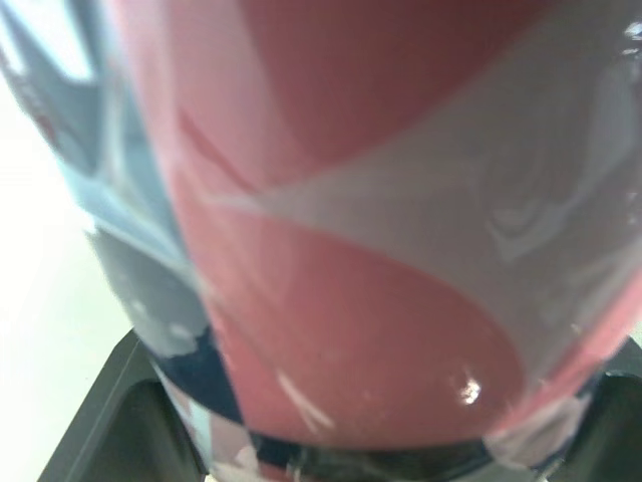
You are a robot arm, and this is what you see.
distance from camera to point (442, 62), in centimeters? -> Estimated at 4.6 cm.
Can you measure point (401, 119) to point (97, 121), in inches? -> 1.9 in
